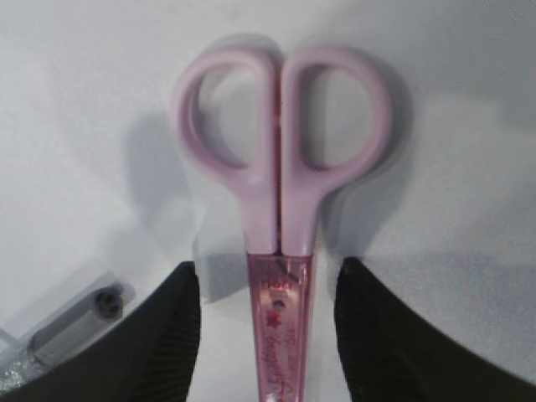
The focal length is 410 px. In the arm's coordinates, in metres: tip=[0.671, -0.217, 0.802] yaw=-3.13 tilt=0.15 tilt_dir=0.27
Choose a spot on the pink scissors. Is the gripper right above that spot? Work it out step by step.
Pink scissors: at (280, 192)
Spot straight below the gripper: (265, 271)
Offset right in the image ≈ 0.004 m
Offset up in the image ≈ 0.026 m
Image right, in the arm's axes = (cos(yaw), sin(yaw)) = (cos(-3.13), sin(-3.13)) = (-1.000, -0.012)
Image up, in the arm's axes = (-sin(yaw), cos(yaw)) = (0.012, -1.000)
Move = offset right · image right + offset up · image up = 0.004 · (-1.000, -0.012) + 0.026 · (0.012, -1.000) = (-0.004, -0.026) m
New position = tip + move = (0.671, -0.217) + (-0.004, -0.026) = (0.667, -0.243) m
Distance to move = √((-0.004)² + (-0.026)²) = 0.026 m
Lined up (within 0.02 m)? 0.026 ≥ 0.02, so no
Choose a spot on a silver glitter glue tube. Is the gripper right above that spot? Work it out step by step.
Silver glitter glue tube: at (58, 334)
Spot straight below the gripper: (265, 271)
Offset right in the image ≈ -0.063 m
Offset up in the image ≈ -0.022 m
Image right, in the arm's axes = (cos(yaw), sin(yaw)) = (cos(-3.13), sin(-3.13)) = (-1.000, -0.012)
Image up, in the arm's axes = (-sin(yaw), cos(yaw)) = (0.012, -1.000)
Move = offset right · image right + offset up · image up = -0.063 · (-1.000, -0.012) + (-0.022) · (0.012, -1.000) = (0.063, 0.023) m
New position = tip + move = (0.671, -0.217) + (0.063, 0.023) = (0.734, -0.194) m
Distance to move = √(0.063² + 0.023²) = 0.067 m
Lined up (within 0.02 m)? 0.067 ≥ 0.02, so no
